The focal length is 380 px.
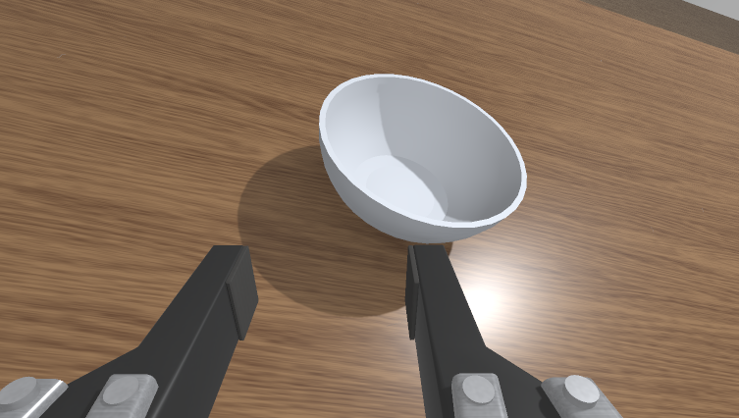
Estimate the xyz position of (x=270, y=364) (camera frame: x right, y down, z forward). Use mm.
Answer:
(-41, 64, 155)

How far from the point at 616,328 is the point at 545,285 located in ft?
0.149

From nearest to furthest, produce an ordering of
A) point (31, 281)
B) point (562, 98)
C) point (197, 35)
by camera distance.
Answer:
point (31, 281)
point (197, 35)
point (562, 98)

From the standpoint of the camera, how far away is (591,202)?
0.934 feet

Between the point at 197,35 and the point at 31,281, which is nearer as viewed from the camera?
the point at 31,281

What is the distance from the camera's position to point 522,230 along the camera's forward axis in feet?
0.806

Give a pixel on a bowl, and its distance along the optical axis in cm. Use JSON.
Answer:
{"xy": [418, 159], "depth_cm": 25.1}

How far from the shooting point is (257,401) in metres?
0.146

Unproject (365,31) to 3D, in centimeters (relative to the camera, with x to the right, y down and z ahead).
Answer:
(-0.4, -16.6, 35.8)

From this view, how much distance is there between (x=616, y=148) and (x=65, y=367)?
41.3 cm

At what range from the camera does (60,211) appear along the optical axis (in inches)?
6.77

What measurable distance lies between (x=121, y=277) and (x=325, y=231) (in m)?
0.094

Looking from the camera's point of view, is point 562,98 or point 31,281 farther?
point 562,98

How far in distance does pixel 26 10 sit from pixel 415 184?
279 mm

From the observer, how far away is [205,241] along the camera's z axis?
0.595 ft

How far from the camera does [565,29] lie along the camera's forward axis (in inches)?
20.25

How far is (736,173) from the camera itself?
0.382 meters

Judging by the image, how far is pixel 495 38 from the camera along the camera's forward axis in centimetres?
43.0
